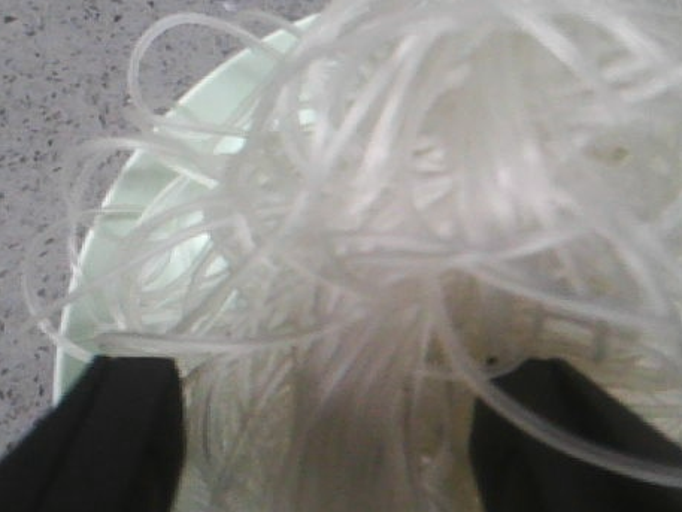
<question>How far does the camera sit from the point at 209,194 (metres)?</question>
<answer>0.160 m</answer>
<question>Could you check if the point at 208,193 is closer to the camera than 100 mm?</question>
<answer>no</answer>
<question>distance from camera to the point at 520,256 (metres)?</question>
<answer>0.108 m</answer>
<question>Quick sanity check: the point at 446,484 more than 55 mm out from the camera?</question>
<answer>yes</answer>
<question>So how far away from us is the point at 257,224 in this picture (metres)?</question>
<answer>0.122 m</answer>
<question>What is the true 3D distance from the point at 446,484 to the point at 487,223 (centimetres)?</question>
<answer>4.1 cm</answer>
